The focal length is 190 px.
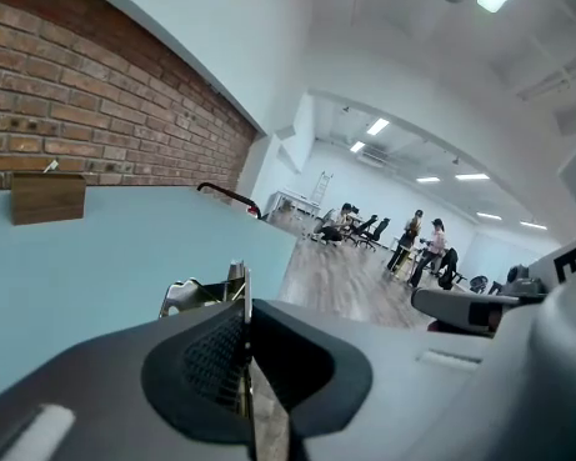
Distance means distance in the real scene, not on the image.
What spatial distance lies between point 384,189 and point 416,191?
1.06 meters

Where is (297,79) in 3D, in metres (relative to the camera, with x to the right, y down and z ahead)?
(0.182, -1.635, 1.698)

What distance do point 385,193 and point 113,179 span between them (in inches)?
239.96

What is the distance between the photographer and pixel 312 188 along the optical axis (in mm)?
5575

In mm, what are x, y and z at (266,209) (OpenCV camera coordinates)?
(-471, -477, 4206)

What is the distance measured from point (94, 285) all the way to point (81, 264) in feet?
0.22

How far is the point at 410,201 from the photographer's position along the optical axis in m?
5.37

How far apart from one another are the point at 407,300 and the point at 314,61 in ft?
12.64

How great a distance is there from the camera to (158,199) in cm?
70.3

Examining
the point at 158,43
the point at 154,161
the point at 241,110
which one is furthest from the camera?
the point at 241,110

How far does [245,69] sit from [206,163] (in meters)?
0.71

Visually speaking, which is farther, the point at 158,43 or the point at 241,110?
the point at 241,110

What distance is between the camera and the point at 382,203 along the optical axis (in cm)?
544.4

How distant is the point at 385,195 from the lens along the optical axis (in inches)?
212.57

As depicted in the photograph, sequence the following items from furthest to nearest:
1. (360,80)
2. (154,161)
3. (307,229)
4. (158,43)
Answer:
1. (307,229)
2. (360,80)
3. (154,161)
4. (158,43)

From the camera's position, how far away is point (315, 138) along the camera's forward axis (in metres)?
5.22

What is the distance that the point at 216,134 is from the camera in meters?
1.18

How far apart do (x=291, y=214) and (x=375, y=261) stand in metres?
2.63

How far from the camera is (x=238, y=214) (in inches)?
40.97

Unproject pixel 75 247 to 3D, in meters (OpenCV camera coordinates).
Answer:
(-0.442, 0.056, 0.247)

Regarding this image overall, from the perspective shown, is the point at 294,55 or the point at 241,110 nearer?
the point at 241,110

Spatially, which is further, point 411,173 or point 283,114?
point 411,173

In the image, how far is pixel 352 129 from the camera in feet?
15.07
